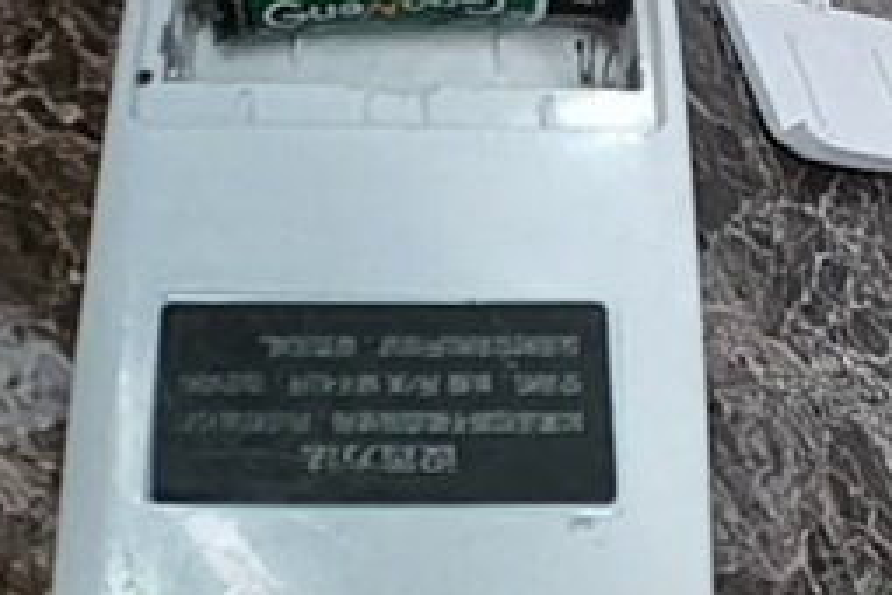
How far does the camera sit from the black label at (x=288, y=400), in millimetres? 96 mm
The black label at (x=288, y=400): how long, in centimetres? 3.6 cm
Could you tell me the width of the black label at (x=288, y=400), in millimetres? 16 mm
